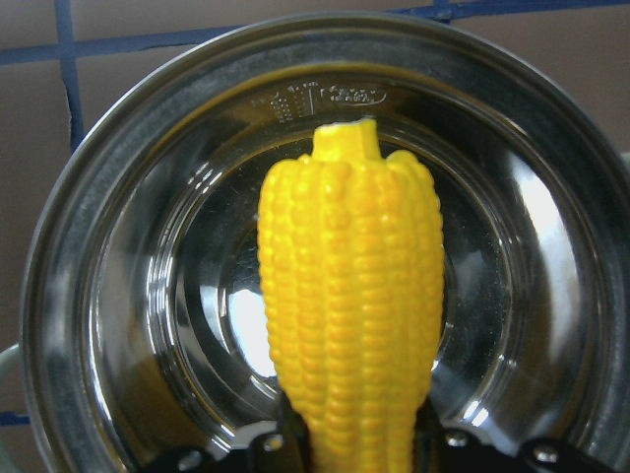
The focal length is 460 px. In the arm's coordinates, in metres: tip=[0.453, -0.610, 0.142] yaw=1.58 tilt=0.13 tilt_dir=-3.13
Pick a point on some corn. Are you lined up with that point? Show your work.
Corn: at (350, 253)
Spot straight below the gripper: (351, 402)
Error right in the picture ≈ -0.002 m
Error up in the picture ≈ 0.053 m
Picture right, in the arm's axes = (cos(yaw), sin(yaw)) = (cos(1.58), sin(1.58)) = (-0.009, 1.000)
Picture up, in the arm's axes = (-sin(yaw), cos(yaw)) = (-1.000, -0.009)
Move = error right × picture right + error up × picture up = -0.002 × (-0.009, 1.000) + 0.053 × (-1.000, -0.009) = (-0.053, -0.002) m
New position = tip + move = (0.453, -0.610) + (-0.053, -0.002) = (0.400, -0.612) m
Distance to move = √((-0.053)² + (-0.002)²) = 0.053 m
Lined up (within 0.02 m)? 0.053 ≥ 0.02, so no
